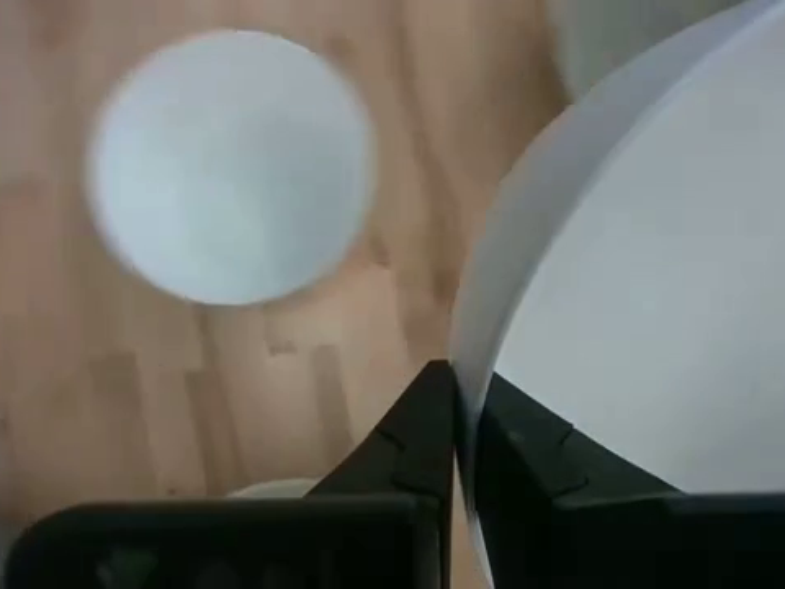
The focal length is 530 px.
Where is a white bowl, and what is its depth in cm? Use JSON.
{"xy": [233, 146], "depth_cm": 35.1}
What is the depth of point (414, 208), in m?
0.359
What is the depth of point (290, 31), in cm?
36.5
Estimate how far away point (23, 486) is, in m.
0.338
